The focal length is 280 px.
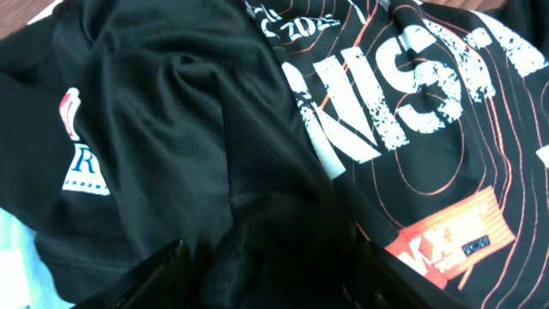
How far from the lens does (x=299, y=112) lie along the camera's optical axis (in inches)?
4.80

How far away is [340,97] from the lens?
0.410 ft

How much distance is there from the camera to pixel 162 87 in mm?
128

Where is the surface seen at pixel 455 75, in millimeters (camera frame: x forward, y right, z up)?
(125, 84, 35)

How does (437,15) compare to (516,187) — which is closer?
(516,187)

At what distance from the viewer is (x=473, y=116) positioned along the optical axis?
0.123 m

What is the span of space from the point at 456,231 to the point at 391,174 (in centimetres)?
3.4

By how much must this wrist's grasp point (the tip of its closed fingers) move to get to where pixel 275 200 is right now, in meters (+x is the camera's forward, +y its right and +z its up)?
(0.015, 0.002, 0.016)

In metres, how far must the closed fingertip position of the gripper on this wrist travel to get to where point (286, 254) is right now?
0.013

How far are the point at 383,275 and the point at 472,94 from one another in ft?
0.325

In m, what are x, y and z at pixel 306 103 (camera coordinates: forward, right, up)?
(0.123, 0.015, 0.022)

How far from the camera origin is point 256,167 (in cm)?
11.5

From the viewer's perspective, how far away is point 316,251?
0.344 feet

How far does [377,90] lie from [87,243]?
0.485 feet

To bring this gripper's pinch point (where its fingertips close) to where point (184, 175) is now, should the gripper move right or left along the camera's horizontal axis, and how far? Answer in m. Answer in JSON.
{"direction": "left", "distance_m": 0.037}

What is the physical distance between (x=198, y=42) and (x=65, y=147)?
0.082 m

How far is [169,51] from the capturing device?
0.135 m

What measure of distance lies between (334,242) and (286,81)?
0.070 meters

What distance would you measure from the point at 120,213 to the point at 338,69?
115 millimetres

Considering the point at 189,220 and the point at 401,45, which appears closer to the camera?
the point at 189,220

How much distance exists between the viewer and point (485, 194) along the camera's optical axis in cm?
11.6

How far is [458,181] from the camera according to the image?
117 millimetres

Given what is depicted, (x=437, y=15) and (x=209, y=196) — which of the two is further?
(x=437, y=15)

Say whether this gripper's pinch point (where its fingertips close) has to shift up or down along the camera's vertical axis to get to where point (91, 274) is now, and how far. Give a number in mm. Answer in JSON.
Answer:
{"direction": "down", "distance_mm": 18}

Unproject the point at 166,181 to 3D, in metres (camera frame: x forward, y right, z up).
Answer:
(0.118, -0.045, -0.012)
